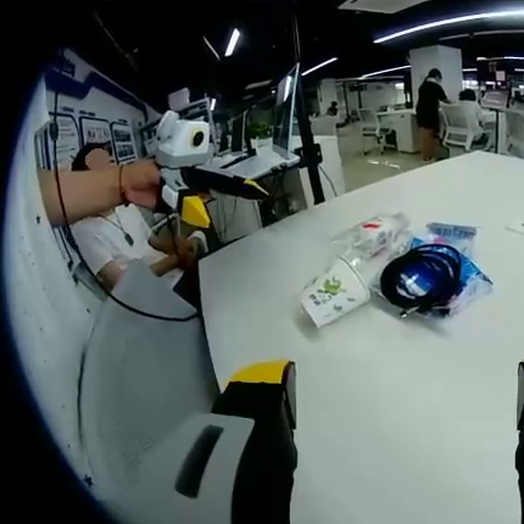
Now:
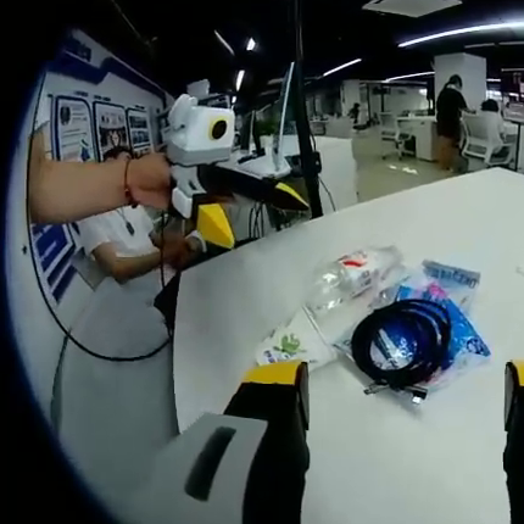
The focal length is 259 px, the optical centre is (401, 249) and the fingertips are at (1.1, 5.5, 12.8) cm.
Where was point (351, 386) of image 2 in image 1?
[382, 319]
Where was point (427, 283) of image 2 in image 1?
[432, 237]
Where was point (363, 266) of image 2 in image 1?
[380, 227]
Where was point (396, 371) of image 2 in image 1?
[422, 297]
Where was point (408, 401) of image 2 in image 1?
[434, 321]
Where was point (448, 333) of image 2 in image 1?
[458, 268]
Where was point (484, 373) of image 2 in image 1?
[490, 299]
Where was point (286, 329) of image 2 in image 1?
[327, 275]
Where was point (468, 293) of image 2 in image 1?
[467, 244]
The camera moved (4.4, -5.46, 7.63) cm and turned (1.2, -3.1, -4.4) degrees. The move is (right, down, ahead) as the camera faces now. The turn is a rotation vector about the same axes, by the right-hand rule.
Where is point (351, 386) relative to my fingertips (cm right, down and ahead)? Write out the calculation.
In image 1: (382, 319)
Lens distortion: too large to triangulate
Depth ≈ 25.6 cm
Right of the camera ≈ -5.6 cm
Down from the camera ≈ 15.4 cm
From the fingertips = (right, down, depth) − fingertips = (-5.6, 15.4, 25.6) − (1.1, 5.5, 12.8) = (-6.7, 9.9, 12.8) cm
Is that point where the fingertips would close? no
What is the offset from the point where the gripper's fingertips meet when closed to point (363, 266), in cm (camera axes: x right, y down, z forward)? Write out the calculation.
In image 1: (380, 227)
Lens distortion: small
Without the rotation = (380, 227) rotated by (-1.2, 3.1, 4.4) degrees = (396, 232)
Shift in y = 232 − 266 = -34 px
Pixels from centre = 232 − 249 = -17 px
Depth = (focal length × move down − pixels from centre × move ahead) ÷ shift = (259 × (-5.46) − (-17) × 7.63) ÷ (-34) = (-1414.14 − (-129.71)) ÷ (-34) = -1284.43 ÷ (-34) = 37.8 cm
Right of the camera = (x − centre x) × depth ÷ focal length = (363 − 401) × 37.8 ÷ 259 = -5.5 cm
Down from the camera = (y − centre y) × depth ÷ focal length = (266 − 249) × 37.8 ÷ 259 = 2.5 cm
From the fingertips = (right, down, depth) − fingertips = (-5.5, 2.5, 37.8) − (1.1, 5.5, 12.8) = (-6.6, -3.0, 25.0) cm
Is that point where the fingertips would close? no
